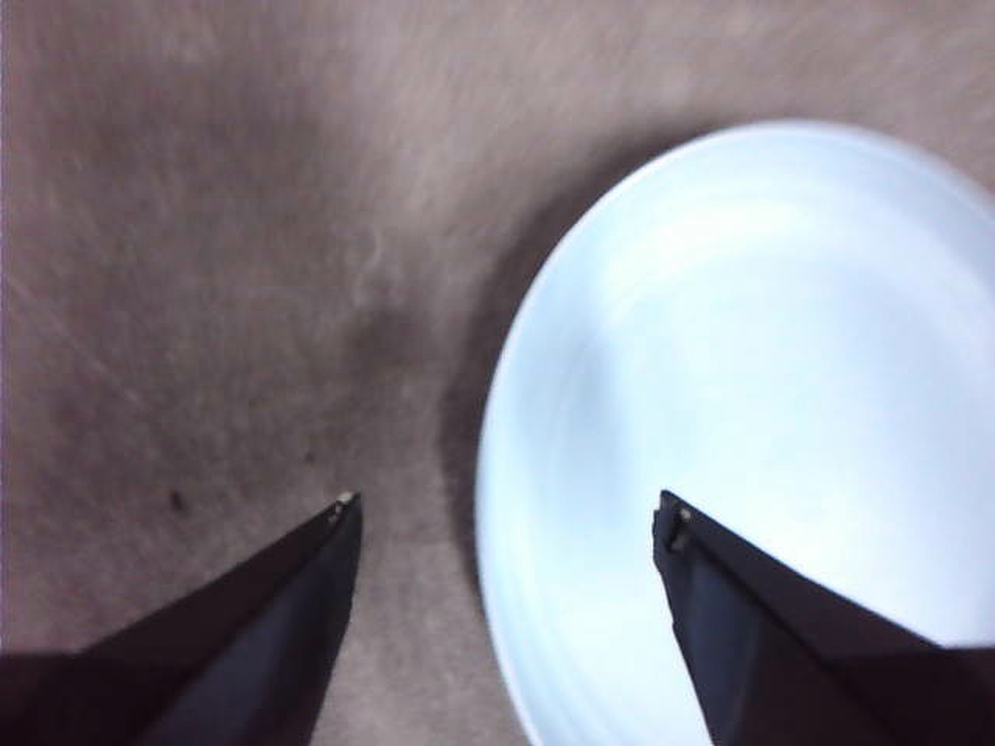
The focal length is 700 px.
Tell me how much farther the gripper must advance to line up with the plate at (748, 389).
=> 8 cm
Would the tool's pointing direction hit within 3 cm of the plate at (748, 389)? Answer yes or no.
=> No
